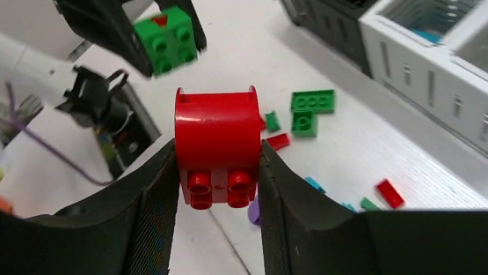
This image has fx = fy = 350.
the green brick at (169, 44) is the destination; in depth from the camera, the red lego at (215, 124) goes farther
Vertical direction of the red lego at (215, 124) from the green brick at (169, 44) in the frame: down
To bring the green brick at (169, 44) to the horizontal middle of the image, push it to the right.
